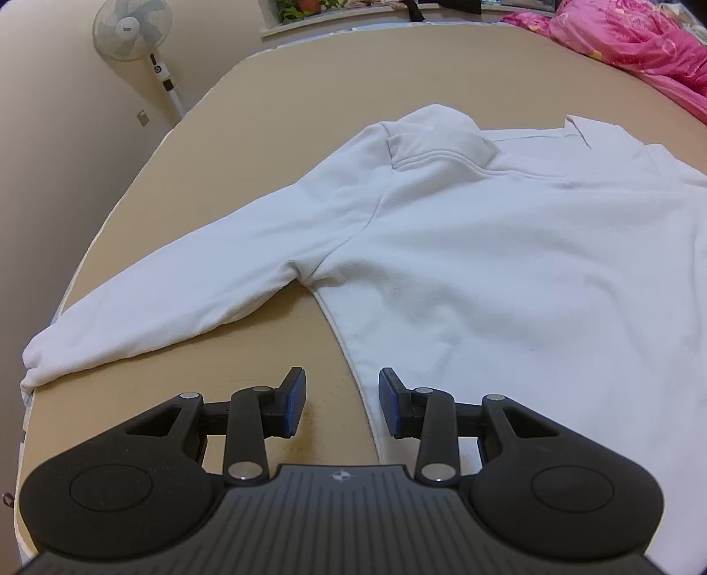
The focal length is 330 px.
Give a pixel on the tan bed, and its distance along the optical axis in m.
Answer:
[309,79], 0.573 m

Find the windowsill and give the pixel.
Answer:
(376, 9)

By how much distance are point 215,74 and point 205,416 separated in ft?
6.634

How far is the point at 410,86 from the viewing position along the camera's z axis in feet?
1.492

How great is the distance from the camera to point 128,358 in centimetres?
23.4

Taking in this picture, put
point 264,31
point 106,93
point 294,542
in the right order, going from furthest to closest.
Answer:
point 264,31 > point 106,93 > point 294,542

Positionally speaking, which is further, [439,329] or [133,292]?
[133,292]

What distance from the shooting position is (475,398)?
157mm

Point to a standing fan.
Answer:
(132, 31)

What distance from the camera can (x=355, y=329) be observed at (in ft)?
0.668

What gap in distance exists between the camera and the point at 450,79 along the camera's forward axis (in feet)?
1.502

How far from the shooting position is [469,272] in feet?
0.645

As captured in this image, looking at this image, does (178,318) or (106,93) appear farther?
(106,93)

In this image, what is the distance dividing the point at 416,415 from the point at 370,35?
1169mm

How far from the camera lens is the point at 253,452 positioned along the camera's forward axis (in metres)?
0.069

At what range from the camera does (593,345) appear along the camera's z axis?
15.6 cm

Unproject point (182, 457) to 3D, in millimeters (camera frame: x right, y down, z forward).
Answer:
(-38, 35, 62)

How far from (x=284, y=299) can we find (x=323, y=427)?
0.323ft

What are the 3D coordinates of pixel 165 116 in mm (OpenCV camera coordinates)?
(-1064, -1078, 1459)

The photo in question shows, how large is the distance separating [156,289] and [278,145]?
250 millimetres
